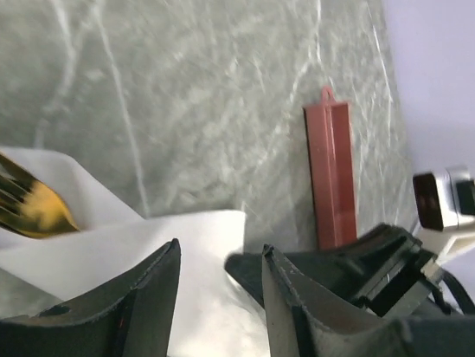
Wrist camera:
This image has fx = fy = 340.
(1) The long reddish-brown tray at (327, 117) vs. the gold fork — which is nearer the gripper?
1. the long reddish-brown tray
2. the gold fork
Solution: 2. the gold fork
(2) Does the white paper napkin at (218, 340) lie closer than 5.5 centimetres to the tips of the claw?
1. Yes
2. No
Solution: 2. No
